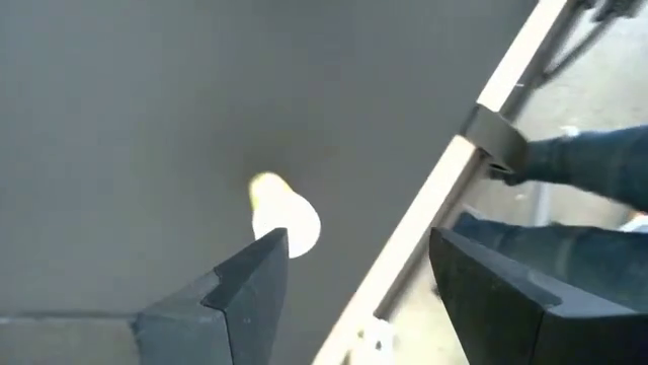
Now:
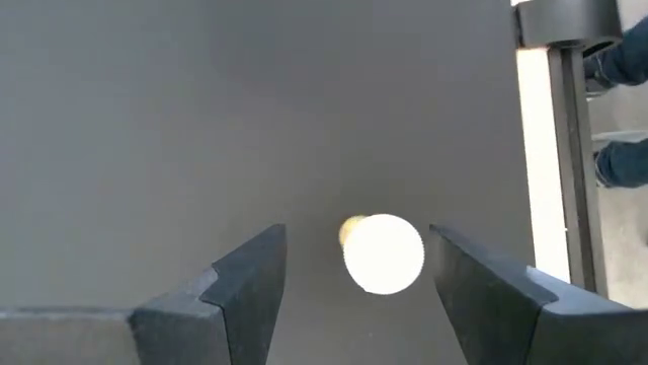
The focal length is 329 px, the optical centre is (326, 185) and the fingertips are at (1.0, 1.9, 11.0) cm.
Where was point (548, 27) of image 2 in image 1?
[485, 132]
